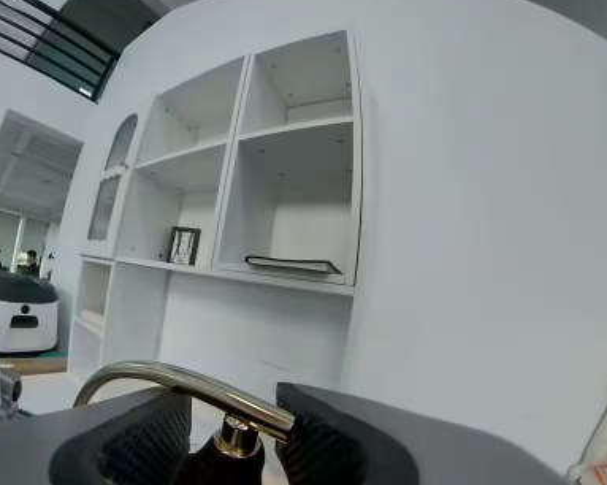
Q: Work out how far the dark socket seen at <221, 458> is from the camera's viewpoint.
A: About 3.1 in.
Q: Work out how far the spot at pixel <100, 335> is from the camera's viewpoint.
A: About 21.2 in.
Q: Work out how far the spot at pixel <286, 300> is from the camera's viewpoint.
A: About 25.7 in.
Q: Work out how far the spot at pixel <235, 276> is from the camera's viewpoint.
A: About 17.5 in.
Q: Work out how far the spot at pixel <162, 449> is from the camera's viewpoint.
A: About 2.5 in.
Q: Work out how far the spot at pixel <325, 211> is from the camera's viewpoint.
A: About 26.7 in.
